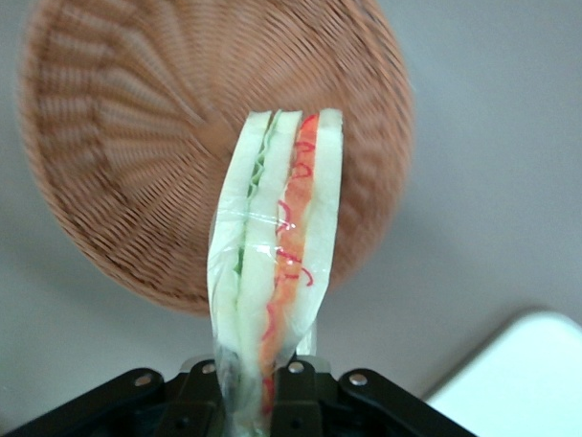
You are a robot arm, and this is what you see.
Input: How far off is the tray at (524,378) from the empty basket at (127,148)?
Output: 428 millimetres
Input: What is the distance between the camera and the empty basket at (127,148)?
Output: Its depth is about 323 millimetres.
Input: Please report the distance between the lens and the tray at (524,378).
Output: It's roughly 357 millimetres from the lens.
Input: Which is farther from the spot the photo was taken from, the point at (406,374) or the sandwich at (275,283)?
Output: Probably the point at (406,374).
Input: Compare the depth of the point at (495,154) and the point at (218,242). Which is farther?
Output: The point at (495,154).
